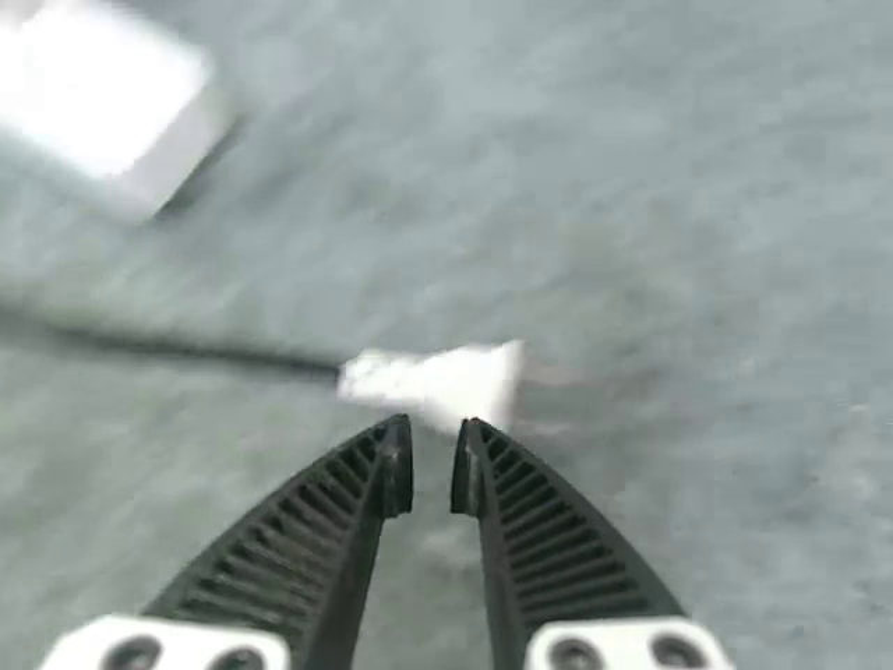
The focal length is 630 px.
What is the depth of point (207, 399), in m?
0.144
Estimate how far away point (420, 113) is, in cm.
16.9
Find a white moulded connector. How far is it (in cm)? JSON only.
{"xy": [466, 383], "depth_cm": 14.7}
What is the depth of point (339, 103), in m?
0.164
